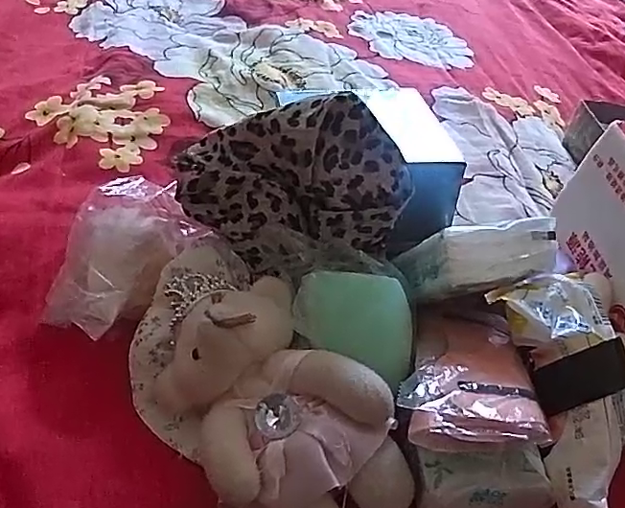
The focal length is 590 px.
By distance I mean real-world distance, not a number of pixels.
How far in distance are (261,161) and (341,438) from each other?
109 millimetres

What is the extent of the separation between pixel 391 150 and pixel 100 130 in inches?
7.35

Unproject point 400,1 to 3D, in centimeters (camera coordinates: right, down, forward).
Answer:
(8.6, -25.1, 53.9)

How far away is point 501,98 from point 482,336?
0.26m

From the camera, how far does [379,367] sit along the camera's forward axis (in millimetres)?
206

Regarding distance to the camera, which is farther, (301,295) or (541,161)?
(541,161)

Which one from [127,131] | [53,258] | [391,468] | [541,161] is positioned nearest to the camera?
[391,468]

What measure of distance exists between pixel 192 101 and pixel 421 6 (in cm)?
29.7

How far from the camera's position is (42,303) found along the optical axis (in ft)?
0.78

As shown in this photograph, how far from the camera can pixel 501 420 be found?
173mm

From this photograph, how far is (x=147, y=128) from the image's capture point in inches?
13.14

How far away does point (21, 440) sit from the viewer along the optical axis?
0.19m

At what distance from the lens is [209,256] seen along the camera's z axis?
234 mm

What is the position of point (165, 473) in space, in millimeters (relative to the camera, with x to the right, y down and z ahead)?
(-53, 78, 196)

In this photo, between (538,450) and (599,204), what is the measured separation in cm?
13.3

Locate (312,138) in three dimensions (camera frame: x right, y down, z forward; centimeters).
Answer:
(0.0, -4.2, 21.0)

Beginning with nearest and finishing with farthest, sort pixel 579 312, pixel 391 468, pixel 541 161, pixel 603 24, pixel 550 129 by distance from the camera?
pixel 391 468, pixel 579 312, pixel 541 161, pixel 550 129, pixel 603 24

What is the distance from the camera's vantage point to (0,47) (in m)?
0.39

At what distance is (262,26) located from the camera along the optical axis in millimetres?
446

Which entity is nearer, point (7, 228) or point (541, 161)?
point (7, 228)

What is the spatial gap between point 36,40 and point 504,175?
1.157 feet

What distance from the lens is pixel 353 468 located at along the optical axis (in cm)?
18.4

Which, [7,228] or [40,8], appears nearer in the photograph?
[7,228]
